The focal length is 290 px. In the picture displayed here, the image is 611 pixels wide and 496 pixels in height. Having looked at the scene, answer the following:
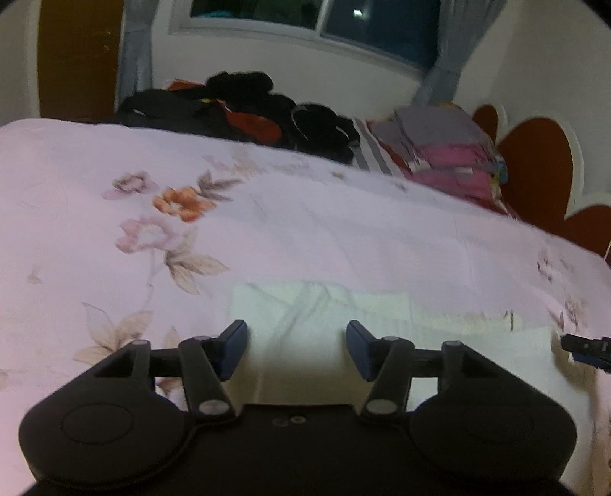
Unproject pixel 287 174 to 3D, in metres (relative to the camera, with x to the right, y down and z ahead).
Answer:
(-0.013, -0.100, 0.324)

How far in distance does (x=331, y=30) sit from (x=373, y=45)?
0.27 meters

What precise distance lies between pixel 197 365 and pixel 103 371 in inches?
1.31

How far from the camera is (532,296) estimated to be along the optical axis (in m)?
0.29

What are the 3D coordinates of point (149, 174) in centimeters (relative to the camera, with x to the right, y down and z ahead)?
(-15.9, -9.0, 26.3)

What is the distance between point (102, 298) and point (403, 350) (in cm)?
19.3

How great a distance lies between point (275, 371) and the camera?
0.546 feet

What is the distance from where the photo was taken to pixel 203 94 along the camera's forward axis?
101.8cm

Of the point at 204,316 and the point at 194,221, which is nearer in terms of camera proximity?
the point at 204,316

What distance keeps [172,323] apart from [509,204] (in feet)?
5.17

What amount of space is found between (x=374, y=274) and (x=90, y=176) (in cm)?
31.4

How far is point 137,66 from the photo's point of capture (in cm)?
116.7

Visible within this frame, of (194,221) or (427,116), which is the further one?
(427,116)

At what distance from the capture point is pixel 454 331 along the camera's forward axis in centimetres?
22.0

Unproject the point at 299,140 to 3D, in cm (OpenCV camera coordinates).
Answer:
(0.1, -43.4, 97.8)

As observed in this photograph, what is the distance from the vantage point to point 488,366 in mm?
74

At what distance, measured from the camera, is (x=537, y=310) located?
0.28 m

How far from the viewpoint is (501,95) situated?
4.108ft

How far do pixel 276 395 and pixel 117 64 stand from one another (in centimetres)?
198.4

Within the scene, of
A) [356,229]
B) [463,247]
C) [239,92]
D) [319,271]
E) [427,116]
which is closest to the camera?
[319,271]

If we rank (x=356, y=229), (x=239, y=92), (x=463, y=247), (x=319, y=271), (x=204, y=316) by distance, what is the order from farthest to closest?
(x=239, y=92) > (x=463, y=247) > (x=356, y=229) > (x=319, y=271) > (x=204, y=316)

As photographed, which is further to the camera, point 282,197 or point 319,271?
point 282,197

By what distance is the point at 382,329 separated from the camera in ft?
0.67
